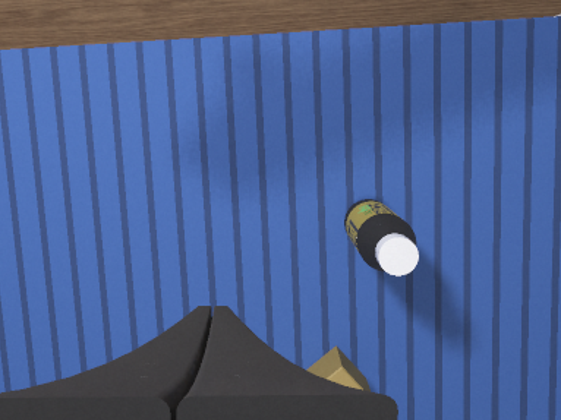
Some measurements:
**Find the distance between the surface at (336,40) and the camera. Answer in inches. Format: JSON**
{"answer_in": 19.4}

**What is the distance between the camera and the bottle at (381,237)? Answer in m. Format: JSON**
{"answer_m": 0.414}

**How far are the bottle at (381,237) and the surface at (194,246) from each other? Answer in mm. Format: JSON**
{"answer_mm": 203}

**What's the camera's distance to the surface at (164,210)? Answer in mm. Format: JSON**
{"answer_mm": 520}

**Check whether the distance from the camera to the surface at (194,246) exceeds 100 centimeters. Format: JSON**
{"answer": false}

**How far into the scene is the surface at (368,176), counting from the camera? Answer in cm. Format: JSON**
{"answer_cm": 51.7}

